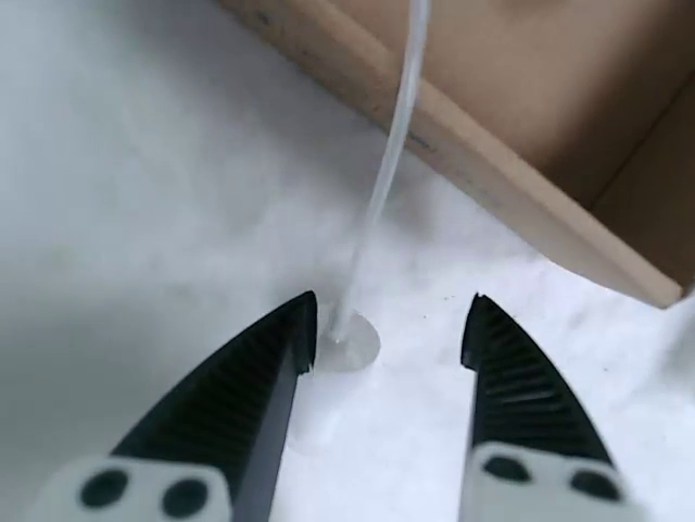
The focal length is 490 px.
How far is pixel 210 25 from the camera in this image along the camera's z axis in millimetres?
140

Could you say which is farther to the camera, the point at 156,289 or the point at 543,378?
the point at 156,289

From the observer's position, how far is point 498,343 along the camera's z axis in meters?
0.113

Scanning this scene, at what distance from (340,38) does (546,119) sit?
0.273 ft

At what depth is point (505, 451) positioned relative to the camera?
81 millimetres

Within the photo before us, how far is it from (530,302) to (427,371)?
0.133 ft

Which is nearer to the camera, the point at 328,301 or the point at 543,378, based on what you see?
the point at 543,378

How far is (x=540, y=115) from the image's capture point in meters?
0.148

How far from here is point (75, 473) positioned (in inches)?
2.89

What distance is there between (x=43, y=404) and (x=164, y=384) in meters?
0.037

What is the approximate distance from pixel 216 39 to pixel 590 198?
12.1 centimetres

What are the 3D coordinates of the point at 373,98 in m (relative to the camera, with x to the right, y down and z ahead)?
(0.003, -0.038, 0.116)

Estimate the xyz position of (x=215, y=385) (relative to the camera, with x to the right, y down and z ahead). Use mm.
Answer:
(-29, 25, 98)

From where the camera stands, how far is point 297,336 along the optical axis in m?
0.119

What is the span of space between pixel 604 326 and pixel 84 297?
0.166 m

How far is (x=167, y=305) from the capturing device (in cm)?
15.1

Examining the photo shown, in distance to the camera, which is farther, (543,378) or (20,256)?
(20,256)

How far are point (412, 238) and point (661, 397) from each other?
0.103 metres

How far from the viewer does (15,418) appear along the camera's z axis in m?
0.153

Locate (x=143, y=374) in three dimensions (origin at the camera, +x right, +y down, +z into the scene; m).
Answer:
(-0.067, 0.035, 0.153)

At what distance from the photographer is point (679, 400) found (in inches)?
6.66
